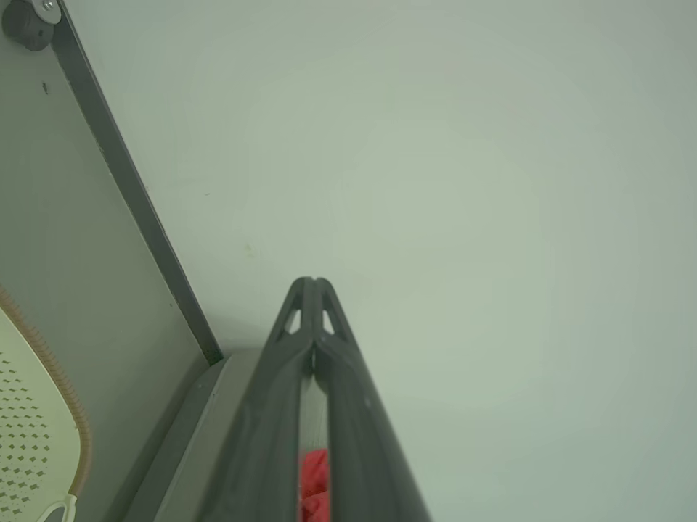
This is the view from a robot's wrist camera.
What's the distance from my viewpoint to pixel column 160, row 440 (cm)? 66.7
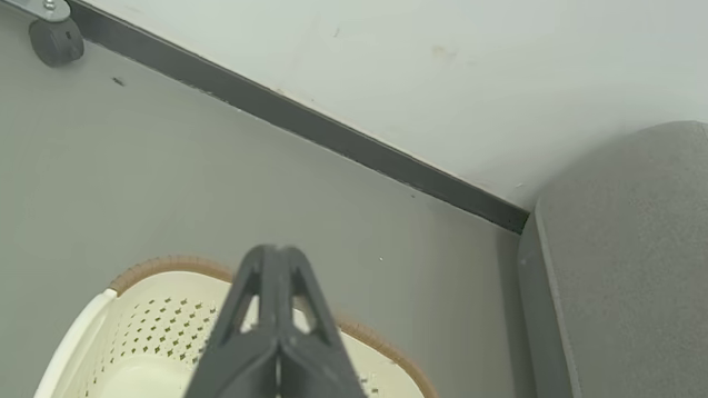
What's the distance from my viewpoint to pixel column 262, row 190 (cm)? 70.1
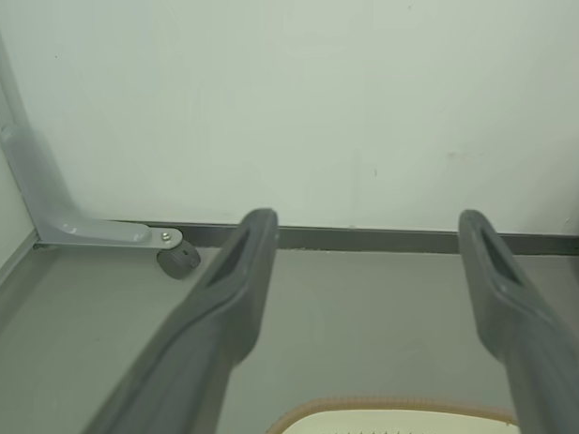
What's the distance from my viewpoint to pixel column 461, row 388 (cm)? 61.2
